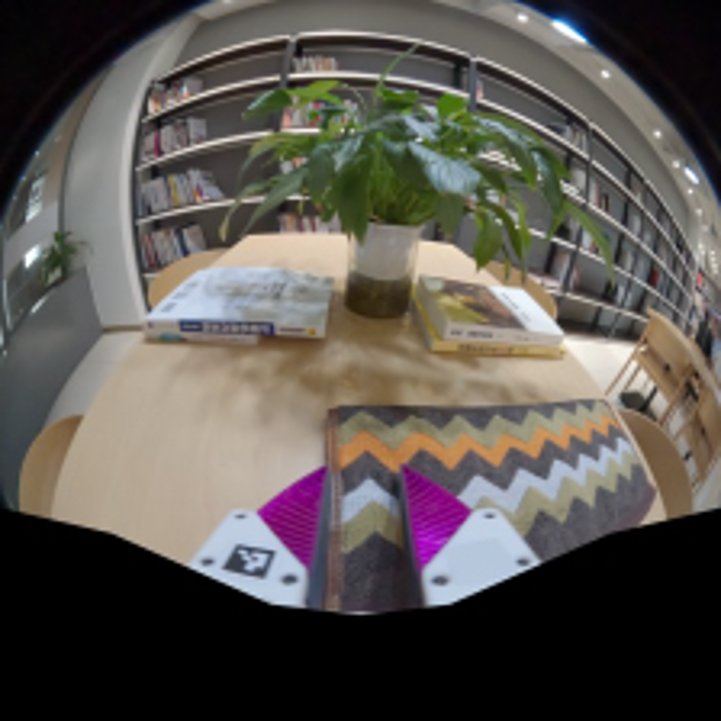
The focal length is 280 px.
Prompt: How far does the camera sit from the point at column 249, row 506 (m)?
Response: 0.171 m

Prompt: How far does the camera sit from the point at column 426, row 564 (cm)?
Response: 6.8 cm

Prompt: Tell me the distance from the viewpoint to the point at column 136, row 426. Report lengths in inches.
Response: 8.1 in

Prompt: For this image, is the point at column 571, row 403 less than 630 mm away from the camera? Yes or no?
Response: yes

